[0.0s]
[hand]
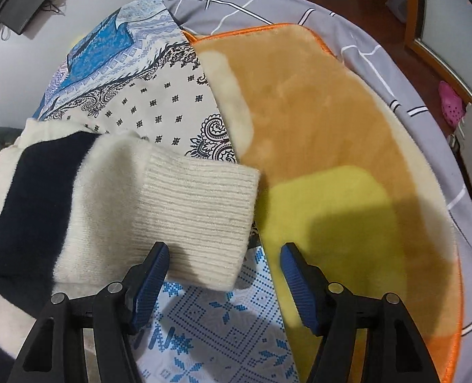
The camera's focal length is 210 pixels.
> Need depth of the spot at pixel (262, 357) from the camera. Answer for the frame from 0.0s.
8.8 cm.
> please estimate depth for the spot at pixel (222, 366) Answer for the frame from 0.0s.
8.6 cm.
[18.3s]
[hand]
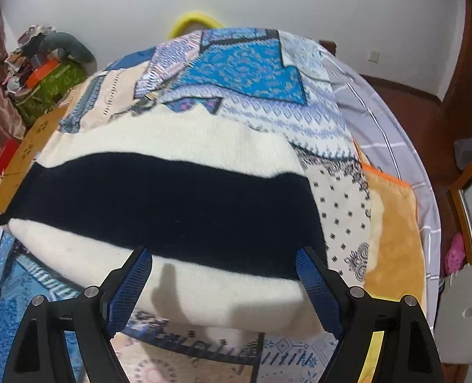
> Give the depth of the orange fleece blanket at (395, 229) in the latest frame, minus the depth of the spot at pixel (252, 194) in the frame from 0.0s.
10.6 cm.
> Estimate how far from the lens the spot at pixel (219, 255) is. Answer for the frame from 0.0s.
10.7 cm.
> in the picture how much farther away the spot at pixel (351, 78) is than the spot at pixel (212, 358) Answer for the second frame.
27.0 cm.
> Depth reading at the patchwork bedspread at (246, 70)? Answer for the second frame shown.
41.3 cm.
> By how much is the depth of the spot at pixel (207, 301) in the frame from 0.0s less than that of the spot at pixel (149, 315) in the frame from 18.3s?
2.4 cm.
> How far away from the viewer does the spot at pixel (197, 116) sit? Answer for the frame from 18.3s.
23.8 cm.
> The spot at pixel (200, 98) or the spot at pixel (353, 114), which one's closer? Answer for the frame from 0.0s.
The spot at pixel (353, 114).
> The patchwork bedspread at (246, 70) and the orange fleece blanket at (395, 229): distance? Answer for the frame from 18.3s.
42.0 cm.
